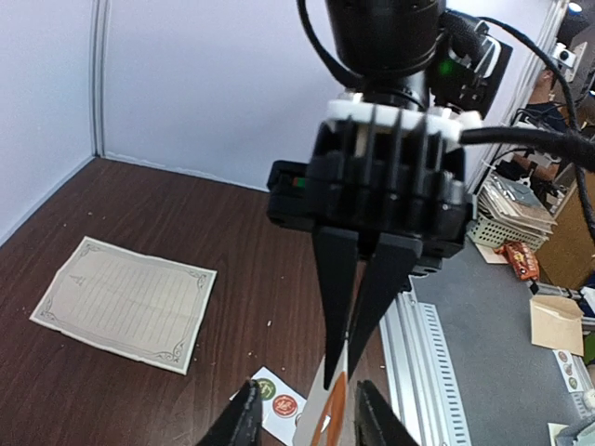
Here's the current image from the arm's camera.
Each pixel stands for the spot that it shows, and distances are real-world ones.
Question: Tell me how far it is between the point at <421, 264> and the point at <162, 164>. Say it as you would aloud.
Answer: Seven hundred thirty-five millimetres.

Question: what is distance between the point at <201, 128> and the point at <74, 175>
Say it as you would aloud.
Answer: Three hundred thirty-two millimetres.

Question: Which is further into the scene, the point at <380, 430> or the point at <257, 47>?
Answer: The point at <257, 47>.

Question: I want to know how far the point at <74, 175> is from the camera. Say it as you would aloud.
Answer: Five hundred ninety-five millimetres.

Question: Tell me: the point at <249, 280> or the point at <201, 128>, which is nearer the camera?
Answer: The point at <249, 280>.

